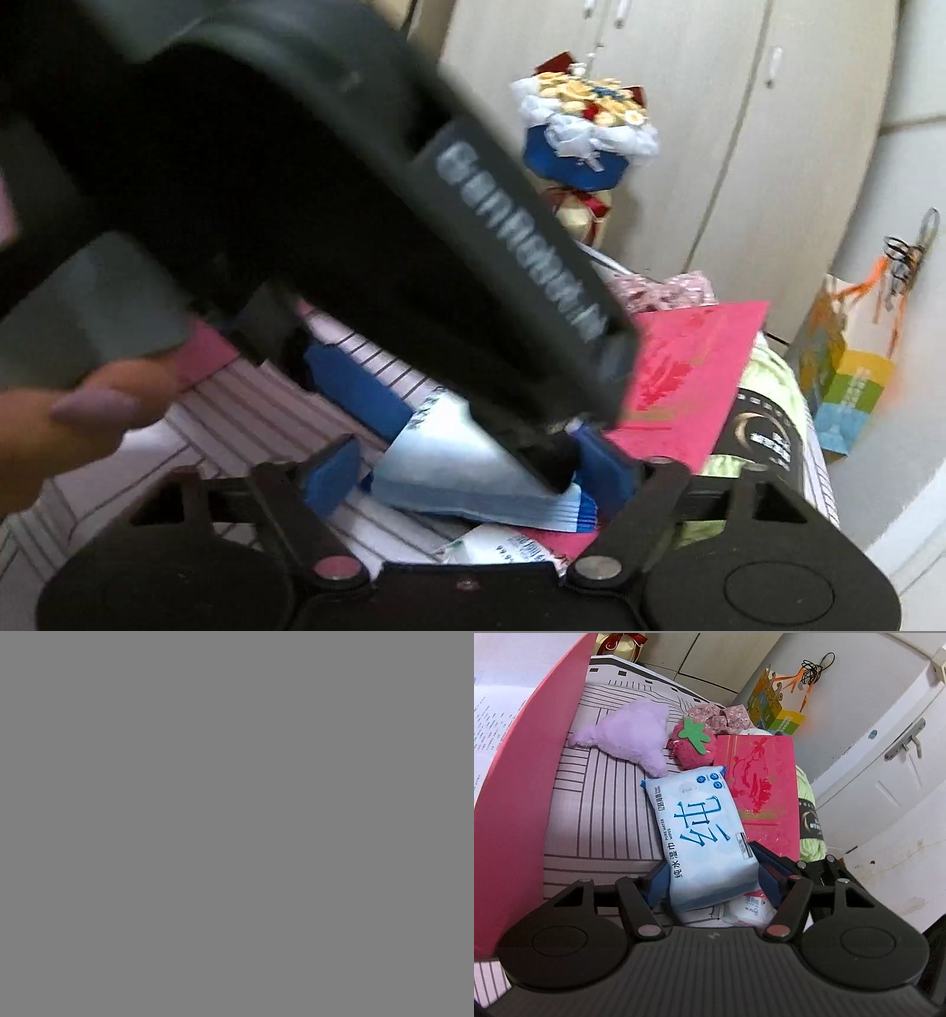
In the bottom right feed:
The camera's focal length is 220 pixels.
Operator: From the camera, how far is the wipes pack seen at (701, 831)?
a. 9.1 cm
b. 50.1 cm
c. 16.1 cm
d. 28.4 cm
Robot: c. 16.1 cm
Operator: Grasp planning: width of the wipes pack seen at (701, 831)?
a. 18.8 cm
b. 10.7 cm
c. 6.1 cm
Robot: c. 6.1 cm
